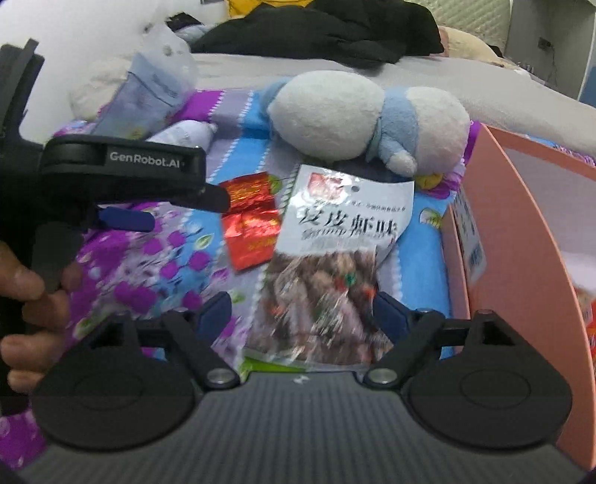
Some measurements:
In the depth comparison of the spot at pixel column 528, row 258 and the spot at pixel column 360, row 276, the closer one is the spot at pixel column 528, row 258.
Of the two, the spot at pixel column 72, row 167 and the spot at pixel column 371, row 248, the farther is the spot at pixel column 371, row 248.
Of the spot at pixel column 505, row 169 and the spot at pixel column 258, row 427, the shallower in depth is the spot at pixel column 258, row 427.
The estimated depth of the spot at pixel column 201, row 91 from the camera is 37.7 cm.
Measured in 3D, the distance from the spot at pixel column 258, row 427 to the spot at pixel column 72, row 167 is 12.3 cm.
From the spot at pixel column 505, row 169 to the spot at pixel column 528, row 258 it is 6.2 cm.
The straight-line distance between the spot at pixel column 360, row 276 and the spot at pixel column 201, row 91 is 37.1 cm.
